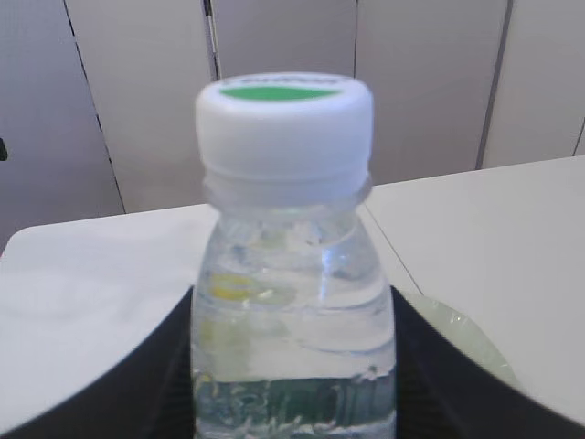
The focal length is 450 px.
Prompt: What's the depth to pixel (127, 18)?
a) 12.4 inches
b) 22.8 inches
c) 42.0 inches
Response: c

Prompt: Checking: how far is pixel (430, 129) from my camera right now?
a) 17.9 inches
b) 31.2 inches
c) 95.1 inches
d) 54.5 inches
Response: d

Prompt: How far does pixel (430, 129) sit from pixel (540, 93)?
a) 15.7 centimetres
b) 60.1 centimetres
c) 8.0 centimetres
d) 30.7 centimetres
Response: d

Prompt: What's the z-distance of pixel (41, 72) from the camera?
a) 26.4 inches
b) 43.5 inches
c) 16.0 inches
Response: b

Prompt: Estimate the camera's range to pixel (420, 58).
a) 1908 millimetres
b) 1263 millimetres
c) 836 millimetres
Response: b

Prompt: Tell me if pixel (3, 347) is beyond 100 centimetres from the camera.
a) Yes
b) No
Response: b

